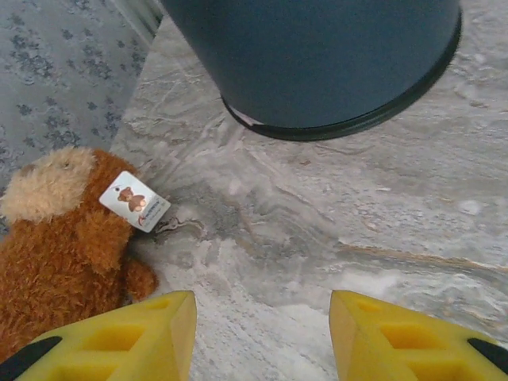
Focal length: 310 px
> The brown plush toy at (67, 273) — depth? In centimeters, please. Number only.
21.9
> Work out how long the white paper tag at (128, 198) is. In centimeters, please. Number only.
5.0
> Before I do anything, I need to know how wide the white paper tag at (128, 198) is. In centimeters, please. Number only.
3.2
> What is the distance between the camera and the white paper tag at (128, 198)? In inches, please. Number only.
10.0
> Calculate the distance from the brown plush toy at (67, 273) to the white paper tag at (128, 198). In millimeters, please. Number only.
69
